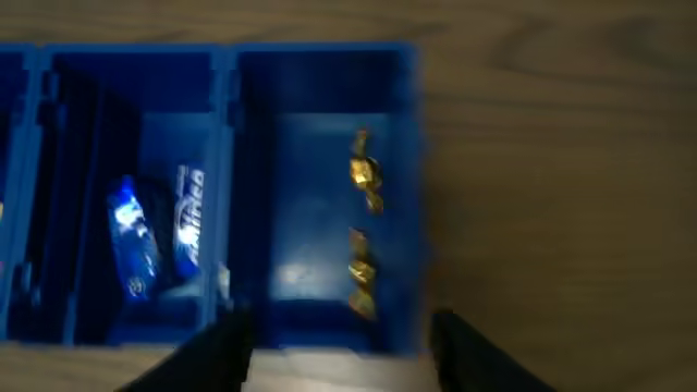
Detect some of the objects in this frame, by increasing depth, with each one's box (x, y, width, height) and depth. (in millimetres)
- blue snack wrapper: [108, 176, 52, 126], 217 mm
- blue plastic bin: [9, 45, 215, 300], 228 mm
- blue snack wrapper: [174, 164, 31, 115], 235 mm
- gold wrapped candy: [348, 229, 28, 91], 244 mm
- gold wrapped candy: [350, 128, 33, 85], 253 mm
- blue plastic bin: [216, 44, 208, 310], 263 mm

